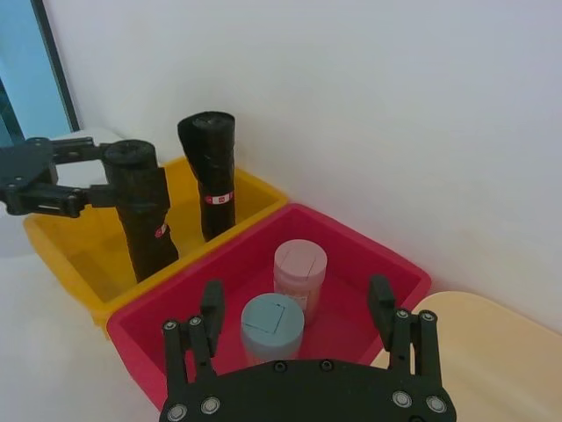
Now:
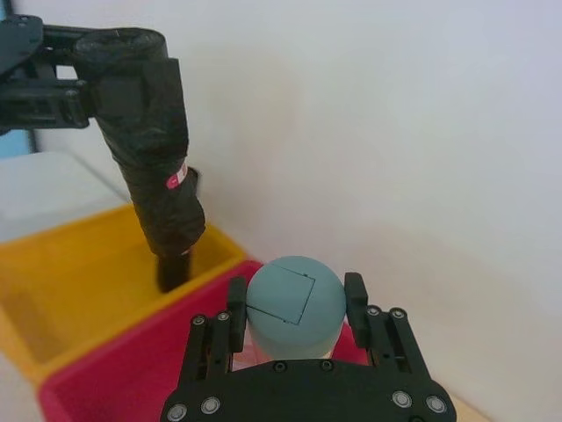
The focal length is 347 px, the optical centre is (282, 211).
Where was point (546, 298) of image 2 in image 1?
out of view
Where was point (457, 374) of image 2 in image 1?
[524, 291]
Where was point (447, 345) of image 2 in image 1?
[510, 260]
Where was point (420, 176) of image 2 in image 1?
[468, 73]
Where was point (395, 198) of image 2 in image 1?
[441, 105]
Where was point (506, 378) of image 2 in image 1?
out of view
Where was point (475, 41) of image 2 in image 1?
out of view
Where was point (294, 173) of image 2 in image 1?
[329, 101]
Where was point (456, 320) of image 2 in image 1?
[519, 230]
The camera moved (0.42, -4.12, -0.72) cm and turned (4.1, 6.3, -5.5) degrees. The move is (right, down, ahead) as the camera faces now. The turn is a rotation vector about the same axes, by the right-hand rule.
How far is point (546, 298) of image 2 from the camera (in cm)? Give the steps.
Match in image 1: out of view, so can't triangulate
Depth by eye ≈ 24.1 cm
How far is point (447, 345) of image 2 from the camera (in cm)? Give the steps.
Match in image 1: (510, 260)
Lens distortion: small
Without the rotation = (510, 260) rotated by (-4.1, -6.3, 5.5) degrees = (455, 301)
Shift in y = 301 - 345 = -44 px
Pixels from centre = 301 - 211 = 90 px
Depth = (focal length × move down - pixels from centre × move ahead) / shift = (347 × (-4.12) - 90 × (-0.72)) / (-44) = (-1429.64 - (-64.8)) / (-44) = -1364.84 / (-44) = 31.0 cm
